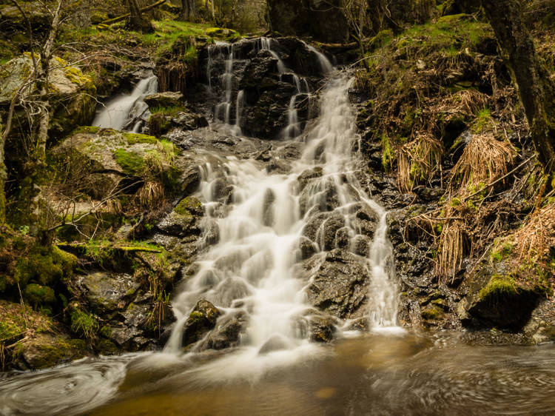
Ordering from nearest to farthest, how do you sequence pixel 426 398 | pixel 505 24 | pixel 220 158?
pixel 426 398 → pixel 505 24 → pixel 220 158

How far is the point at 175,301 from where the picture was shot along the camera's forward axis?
532 cm

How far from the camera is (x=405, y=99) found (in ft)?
24.9

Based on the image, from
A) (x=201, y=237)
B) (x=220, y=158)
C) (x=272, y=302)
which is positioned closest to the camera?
(x=272, y=302)

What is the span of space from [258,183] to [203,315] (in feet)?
12.7

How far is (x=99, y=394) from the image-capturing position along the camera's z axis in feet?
11.3

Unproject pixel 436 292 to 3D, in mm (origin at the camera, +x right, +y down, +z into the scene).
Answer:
(2254, 1203, 4719)

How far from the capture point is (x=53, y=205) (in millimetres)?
5781

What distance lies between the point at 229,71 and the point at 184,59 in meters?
1.62

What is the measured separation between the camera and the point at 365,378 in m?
3.21

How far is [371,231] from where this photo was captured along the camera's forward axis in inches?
237

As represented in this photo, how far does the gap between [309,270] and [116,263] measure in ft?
10.1

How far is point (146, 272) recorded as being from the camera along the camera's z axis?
17.1ft

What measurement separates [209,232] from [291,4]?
12.2 m

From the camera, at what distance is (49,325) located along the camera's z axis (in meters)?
4.24

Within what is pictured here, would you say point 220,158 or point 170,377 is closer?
point 170,377

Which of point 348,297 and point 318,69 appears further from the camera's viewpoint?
point 318,69

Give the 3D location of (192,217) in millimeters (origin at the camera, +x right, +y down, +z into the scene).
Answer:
(-1753, 190, 6816)

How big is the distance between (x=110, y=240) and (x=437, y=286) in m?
5.24

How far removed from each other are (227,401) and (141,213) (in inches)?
172

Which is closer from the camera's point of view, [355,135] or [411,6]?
[355,135]

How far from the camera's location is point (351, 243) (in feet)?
19.5

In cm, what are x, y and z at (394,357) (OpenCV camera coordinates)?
(128, 164, 365)
